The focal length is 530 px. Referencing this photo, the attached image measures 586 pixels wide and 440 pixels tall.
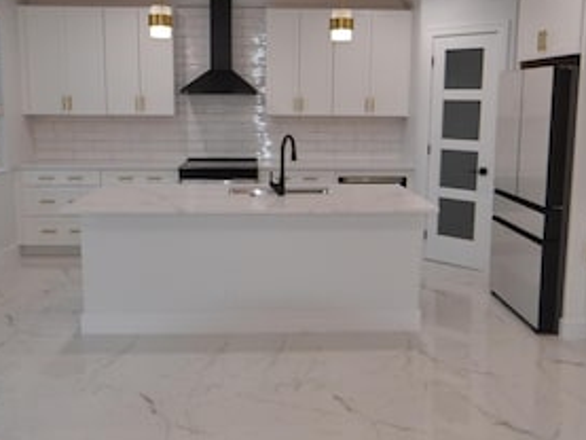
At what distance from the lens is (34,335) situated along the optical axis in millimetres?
3549

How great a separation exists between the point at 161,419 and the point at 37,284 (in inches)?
94.3

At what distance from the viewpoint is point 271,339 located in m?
3.46

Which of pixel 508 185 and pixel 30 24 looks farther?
pixel 30 24

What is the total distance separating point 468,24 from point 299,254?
259 centimetres

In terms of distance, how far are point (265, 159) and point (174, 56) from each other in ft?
4.51

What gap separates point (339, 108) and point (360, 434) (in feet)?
11.0

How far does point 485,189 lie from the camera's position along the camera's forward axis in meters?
4.55

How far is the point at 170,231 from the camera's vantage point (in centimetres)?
341

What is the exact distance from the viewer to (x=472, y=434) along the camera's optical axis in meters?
2.52

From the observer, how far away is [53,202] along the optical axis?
5081 mm

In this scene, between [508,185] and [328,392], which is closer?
[328,392]

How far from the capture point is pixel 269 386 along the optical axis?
9.63 feet

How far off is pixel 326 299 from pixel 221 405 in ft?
3.45

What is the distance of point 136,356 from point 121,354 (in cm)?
10

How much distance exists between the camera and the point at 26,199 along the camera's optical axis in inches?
199

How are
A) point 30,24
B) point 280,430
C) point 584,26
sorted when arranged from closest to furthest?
point 280,430, point 584,26, point 30,24

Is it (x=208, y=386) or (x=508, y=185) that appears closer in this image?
(x=208, y=386)

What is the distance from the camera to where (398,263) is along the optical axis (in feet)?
11.5

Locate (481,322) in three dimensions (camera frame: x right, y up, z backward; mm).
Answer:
(1303, -684, -3720)

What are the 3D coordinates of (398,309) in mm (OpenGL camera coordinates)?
(702, -570, -3560)

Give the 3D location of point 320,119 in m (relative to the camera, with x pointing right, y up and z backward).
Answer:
(0.30, 1.07, -5.47)

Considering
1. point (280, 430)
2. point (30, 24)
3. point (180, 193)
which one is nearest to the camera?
point (280, 430)
